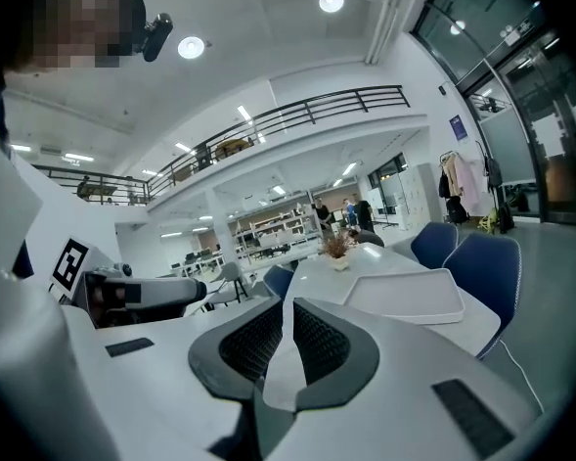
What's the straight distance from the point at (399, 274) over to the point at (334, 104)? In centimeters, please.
376.8
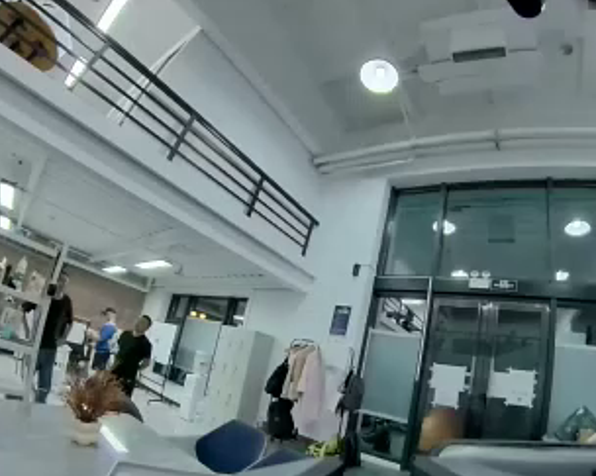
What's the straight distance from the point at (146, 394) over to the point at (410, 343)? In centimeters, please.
540.4
